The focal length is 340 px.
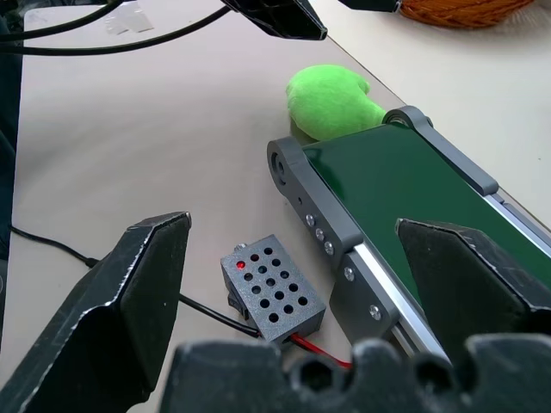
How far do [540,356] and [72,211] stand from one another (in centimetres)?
28.9

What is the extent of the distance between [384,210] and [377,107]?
5.69 inches

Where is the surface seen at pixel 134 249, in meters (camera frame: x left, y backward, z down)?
(0.027, -0.069, 0.009)

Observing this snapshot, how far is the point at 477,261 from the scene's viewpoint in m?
0.067

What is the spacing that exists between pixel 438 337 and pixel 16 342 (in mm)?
227

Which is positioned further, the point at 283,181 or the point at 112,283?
the point at 283,181

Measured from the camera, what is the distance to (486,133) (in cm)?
34.5

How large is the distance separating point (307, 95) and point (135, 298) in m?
0.273

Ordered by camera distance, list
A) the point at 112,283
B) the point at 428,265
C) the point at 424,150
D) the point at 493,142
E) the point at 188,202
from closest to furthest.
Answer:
1. the point at 112,283
2. the point at 428,265
3. the point at 424,150
4. the point at 188,202
5. the point at 493,142

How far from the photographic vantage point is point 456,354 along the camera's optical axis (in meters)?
0.074

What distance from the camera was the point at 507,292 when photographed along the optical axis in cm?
6.1

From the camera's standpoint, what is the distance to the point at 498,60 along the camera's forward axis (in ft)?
1.482

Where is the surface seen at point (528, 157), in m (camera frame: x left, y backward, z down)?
(-0.249, -0.324, -0.045)

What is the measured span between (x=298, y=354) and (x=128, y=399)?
5.73 inches

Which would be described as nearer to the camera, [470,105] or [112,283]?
[112,283]

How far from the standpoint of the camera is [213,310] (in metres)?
0.213

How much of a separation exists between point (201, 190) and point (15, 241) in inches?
5.42

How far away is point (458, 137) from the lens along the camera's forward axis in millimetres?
339

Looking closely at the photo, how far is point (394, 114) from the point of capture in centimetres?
25.1

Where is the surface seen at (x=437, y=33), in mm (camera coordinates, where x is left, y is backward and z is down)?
(-250, -499, -256)

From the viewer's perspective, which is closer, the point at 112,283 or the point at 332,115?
the point at 112,283

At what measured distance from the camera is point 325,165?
212 millimetres

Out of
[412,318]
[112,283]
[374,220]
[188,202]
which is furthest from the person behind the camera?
[188,202]
